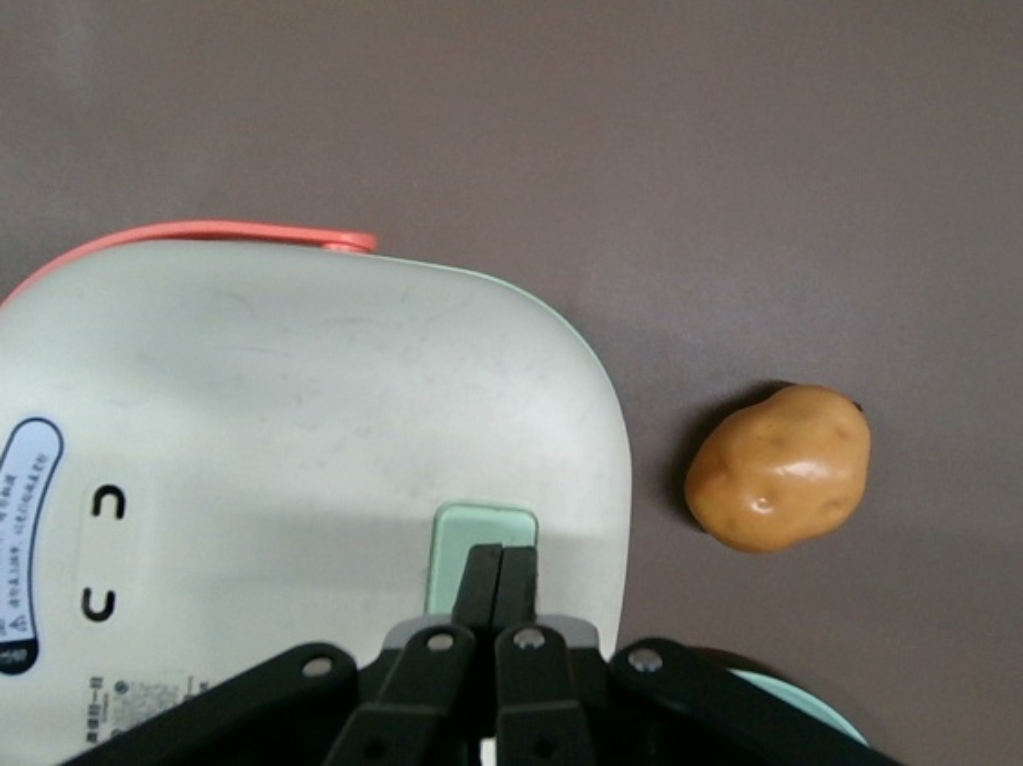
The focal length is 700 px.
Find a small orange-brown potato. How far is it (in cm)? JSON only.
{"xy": [774, 483], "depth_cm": 30.8}
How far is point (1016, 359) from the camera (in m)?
0.37
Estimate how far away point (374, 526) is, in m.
0.17
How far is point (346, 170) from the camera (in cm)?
36.0
